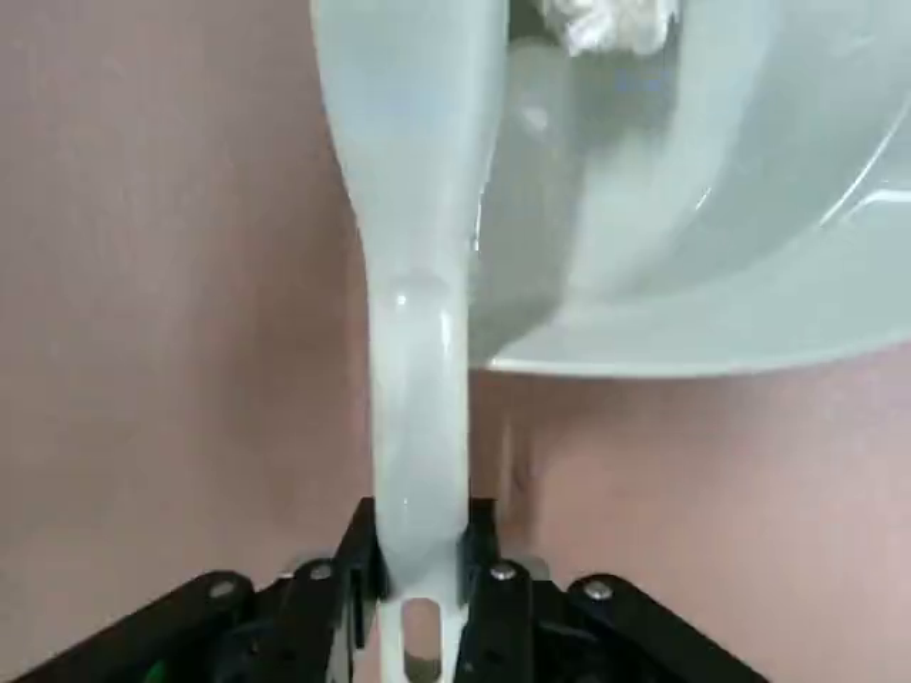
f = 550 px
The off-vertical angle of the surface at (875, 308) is 43 deg.
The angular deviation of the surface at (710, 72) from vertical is 84 deg.
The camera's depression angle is 76 deg.
